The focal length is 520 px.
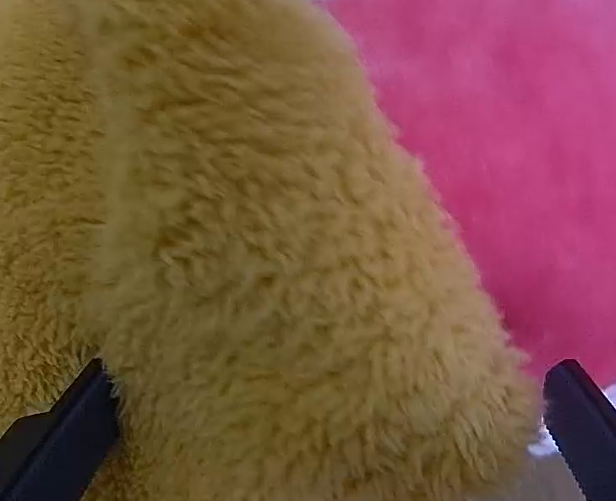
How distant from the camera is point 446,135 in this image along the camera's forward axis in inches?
4.28

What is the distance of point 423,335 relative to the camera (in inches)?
3.49

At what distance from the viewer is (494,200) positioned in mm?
105

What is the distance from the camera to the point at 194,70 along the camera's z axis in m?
0.094

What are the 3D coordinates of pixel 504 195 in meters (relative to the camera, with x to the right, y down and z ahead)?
(0.041, -0.012, 0.105)

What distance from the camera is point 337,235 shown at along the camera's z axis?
8.9 centimetres

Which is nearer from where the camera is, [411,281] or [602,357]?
[411,281]

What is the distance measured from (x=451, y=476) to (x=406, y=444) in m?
0.012

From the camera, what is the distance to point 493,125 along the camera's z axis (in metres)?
0.106

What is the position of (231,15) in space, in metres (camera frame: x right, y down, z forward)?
(-0.015, -0.045, 0.093)

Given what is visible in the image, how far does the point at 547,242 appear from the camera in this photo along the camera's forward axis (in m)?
0.104

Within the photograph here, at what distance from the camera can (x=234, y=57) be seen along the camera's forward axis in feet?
0.303

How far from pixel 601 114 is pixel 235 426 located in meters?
0.101

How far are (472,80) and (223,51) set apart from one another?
0.055 meters

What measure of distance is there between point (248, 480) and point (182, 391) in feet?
0.072

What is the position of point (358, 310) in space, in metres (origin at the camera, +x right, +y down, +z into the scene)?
(0.009, 0.010, 0.089)

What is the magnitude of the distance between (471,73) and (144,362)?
94mm

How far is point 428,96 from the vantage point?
0.111 meters

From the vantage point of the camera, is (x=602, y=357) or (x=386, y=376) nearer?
(x=386, y=376)

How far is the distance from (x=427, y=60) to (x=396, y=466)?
0.087 meters
